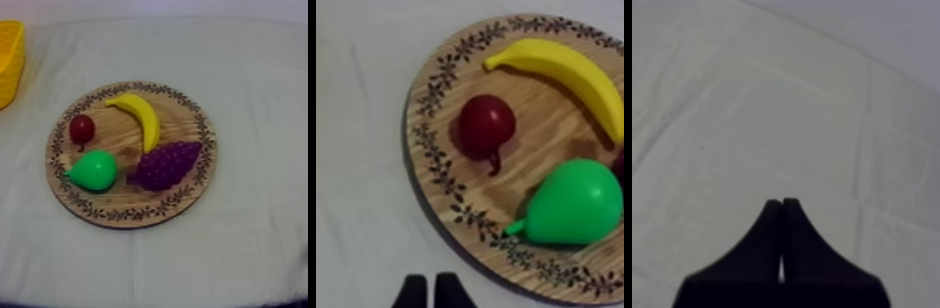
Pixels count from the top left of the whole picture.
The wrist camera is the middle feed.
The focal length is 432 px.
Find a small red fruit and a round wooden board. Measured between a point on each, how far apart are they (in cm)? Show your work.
Small red fruit: pixel (486, 121), depth ≈ 35.2 cm
Round wooden board: pixel (541, 121), depth ≈ 40.8 cm
Gap in the image plane ≈ 6.5 cm
Depth gap = 40.8 − 35.2 = 5.6 cm
Distance = √(gap in the image plane² + depth gap²) = √(6.5² + 5.6²) = 8.6 cm
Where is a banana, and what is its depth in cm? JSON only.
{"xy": [574, 73], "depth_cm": 39.7}
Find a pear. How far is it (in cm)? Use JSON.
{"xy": [574, 203], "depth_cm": 31.6}
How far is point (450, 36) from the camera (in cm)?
42.9
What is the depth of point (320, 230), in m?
0.35
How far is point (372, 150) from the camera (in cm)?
38.6
